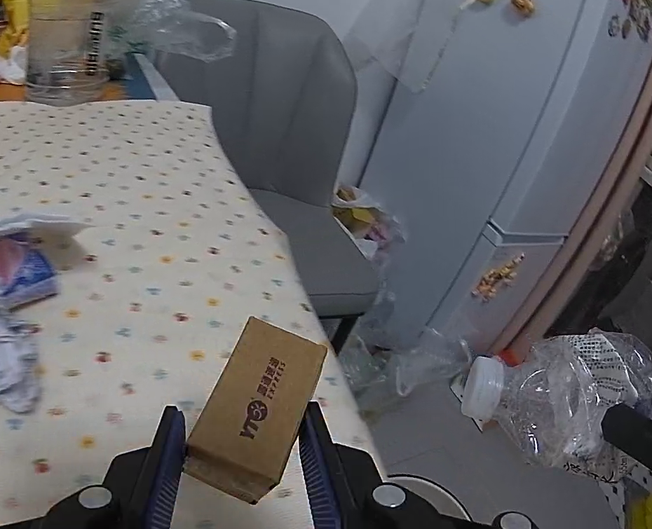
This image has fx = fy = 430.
If I'm looking through this camera, how far away is the blue wrapper?
=> 208 mm.
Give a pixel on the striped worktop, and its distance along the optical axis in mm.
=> I don't see any striped worktop in this image.
Please report the distance between the lens and the worktop @ 113,196.
=> 332 mm.
